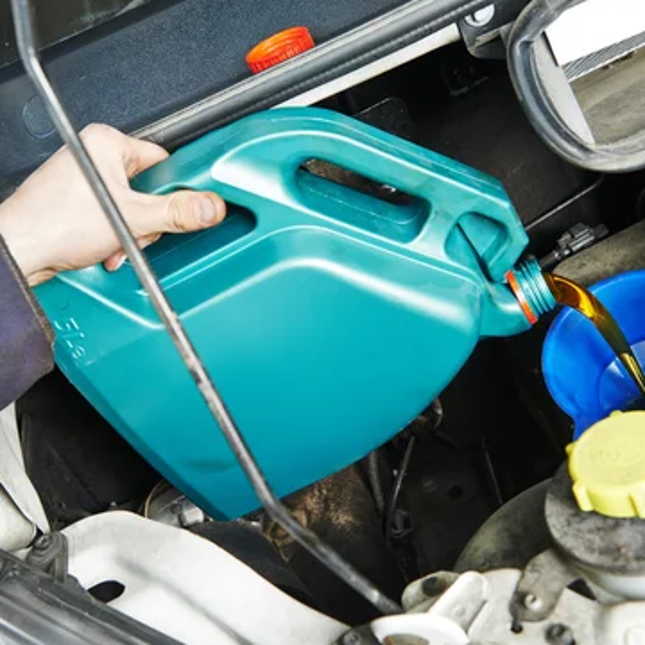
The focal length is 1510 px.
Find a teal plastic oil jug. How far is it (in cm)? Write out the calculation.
Position in the image: (298, 303)
Edge pixels: (86, 396), (509, 203)
Apparent span = √((509 - 86)² + (396 - 203)²) = 465 px
True span ≈ 27.4 cm
Depth = focal length × true span / apparent span = 1510 × 27.4 / 465 = 89.0 cm
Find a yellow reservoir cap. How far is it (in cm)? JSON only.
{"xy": [631, 464], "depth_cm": 73.1}
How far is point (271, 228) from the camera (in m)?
0.864
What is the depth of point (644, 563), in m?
0.728
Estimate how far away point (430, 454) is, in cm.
117.0
